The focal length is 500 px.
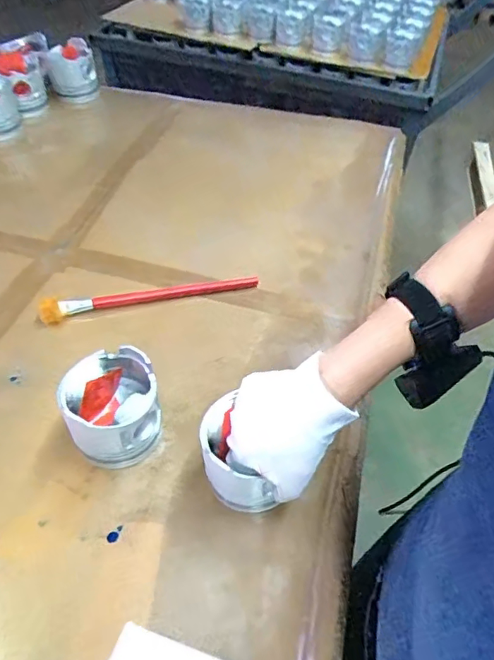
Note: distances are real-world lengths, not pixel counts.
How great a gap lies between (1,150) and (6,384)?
1.935ft

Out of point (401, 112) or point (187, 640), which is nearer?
point (187, 640)

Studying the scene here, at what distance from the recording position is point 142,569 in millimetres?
453

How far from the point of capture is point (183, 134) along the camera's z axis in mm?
967

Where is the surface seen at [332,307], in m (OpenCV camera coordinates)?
(0.115, -0.030, 0.679)

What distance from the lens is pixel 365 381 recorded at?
1.304ft

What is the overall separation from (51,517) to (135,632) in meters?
0.133

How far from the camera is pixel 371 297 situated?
701mm

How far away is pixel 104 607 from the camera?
435mm

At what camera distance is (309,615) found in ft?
1.403

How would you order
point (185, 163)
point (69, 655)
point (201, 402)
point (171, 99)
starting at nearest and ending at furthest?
point (69, 655) → point (201, 402) → point (185, 163) → point (171, 99)

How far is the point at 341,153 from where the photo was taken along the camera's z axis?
97.4cm

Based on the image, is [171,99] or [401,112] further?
[401,112]

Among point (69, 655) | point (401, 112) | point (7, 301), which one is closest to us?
point (69, 655)

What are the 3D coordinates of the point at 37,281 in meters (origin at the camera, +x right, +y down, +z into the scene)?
(-0.288, -0.067, 0.695)

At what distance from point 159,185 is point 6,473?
555 mm

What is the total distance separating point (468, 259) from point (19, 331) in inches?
20.57

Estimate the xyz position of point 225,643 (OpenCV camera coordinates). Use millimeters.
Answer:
(-18, 260, 419)

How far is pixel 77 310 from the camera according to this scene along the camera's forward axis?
642mm

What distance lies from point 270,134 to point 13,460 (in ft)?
2.446

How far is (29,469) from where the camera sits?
0.516m

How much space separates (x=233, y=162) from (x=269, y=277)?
31.4 cm
